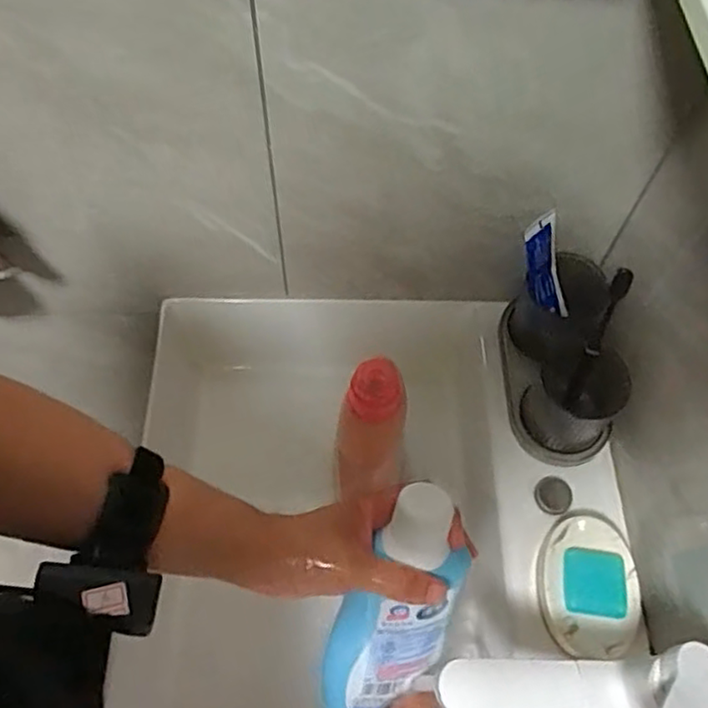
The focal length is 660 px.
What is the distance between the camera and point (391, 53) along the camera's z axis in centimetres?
47.9

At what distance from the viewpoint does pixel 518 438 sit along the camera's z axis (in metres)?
0.686

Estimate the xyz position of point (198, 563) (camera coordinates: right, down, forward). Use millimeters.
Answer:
(-100, 135, 427)

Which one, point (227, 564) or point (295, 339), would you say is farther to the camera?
point (295, 339)

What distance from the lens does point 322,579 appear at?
0.443 m

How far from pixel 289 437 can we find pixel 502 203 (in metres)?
0.393

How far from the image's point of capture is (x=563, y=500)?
63.6 cm

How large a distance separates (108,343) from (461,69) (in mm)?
529

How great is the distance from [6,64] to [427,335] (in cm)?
48.2

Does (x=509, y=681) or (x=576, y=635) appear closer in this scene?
(x=509, y=681)

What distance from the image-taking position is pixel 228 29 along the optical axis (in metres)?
0.457

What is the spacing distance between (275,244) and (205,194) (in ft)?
0.297

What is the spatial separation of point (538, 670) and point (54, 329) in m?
0.648

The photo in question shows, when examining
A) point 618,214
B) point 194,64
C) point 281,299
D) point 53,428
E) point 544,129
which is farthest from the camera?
point 281,299

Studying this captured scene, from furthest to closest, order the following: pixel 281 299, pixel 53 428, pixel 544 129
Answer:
1. pixel 281 299
2. pixel 544 129
3. pixel 53 428

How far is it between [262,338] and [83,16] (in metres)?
0.407

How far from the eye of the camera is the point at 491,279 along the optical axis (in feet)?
2.322

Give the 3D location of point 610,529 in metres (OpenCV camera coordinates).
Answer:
(0.234, 0.160, 0.604)

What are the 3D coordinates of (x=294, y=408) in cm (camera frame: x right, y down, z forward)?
(-7.4, 6.8, 82.2)

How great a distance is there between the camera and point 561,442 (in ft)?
2.115

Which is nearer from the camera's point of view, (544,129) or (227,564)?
(227,564)

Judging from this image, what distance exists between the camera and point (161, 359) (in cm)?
78.6

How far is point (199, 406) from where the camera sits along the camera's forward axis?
812 millimetres
